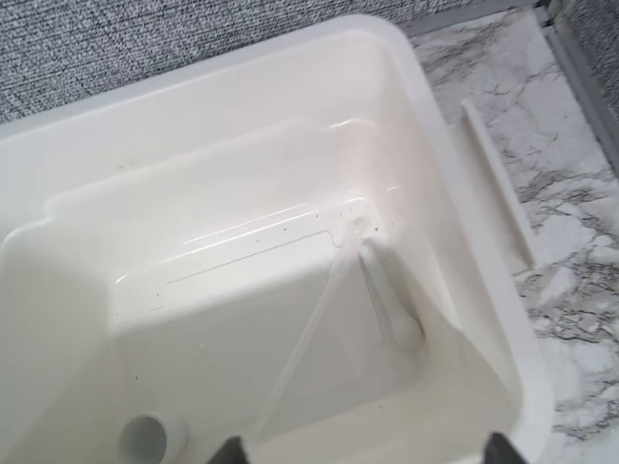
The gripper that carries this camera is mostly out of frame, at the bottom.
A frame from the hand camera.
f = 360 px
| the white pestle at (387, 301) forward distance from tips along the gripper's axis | 21.5 centimeters |
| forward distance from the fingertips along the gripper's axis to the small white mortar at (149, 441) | 13.4 centimeters |
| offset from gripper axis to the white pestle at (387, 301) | Right by 3.1 centimeters and down by 9.8 centimeters |
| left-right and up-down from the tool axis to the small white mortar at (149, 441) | Left by 16.3 centimeters and down by 16.7 centimeters |
